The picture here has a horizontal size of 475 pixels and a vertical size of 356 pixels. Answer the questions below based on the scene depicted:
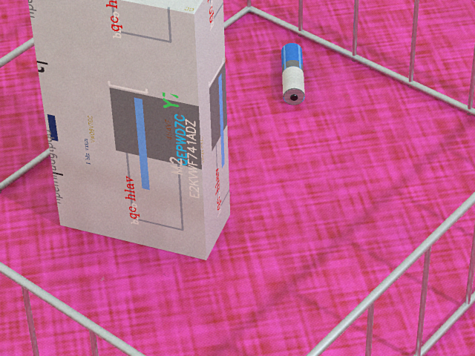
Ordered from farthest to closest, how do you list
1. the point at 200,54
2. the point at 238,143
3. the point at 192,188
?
the point at 238,143 > the point at 192,188 > the point at 200,54

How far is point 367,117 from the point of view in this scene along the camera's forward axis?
92.4 centimetres

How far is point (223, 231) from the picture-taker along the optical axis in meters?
0.848

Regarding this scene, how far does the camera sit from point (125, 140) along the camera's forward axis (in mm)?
787

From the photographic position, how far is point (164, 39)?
73.0 cm

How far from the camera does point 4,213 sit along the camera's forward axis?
2.832 ft

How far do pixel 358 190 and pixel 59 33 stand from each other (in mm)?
224

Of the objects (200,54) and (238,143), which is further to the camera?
(238,143)

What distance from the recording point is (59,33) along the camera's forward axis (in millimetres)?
752

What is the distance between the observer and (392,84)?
950 mm

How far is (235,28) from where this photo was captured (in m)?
1.000

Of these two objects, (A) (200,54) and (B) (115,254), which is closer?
(A) (200,54)

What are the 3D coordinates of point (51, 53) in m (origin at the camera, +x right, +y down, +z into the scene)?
(-0.100, -0.067, 0.763)

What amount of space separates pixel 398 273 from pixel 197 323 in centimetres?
14.7

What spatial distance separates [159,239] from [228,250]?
41 millimetres

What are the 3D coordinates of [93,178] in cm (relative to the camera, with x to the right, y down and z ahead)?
(-8.3, 0.0, 81.7)

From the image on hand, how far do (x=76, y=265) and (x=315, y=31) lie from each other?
0.272 meters

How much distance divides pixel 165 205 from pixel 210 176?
0.032 metres

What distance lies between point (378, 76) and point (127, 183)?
22.7 centimetres

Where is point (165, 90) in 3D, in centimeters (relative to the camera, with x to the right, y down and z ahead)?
(-3.8, -4.6, 75.3)

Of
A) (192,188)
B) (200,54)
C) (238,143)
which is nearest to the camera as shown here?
(200,54)

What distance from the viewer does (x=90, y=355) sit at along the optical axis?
30.61 inches
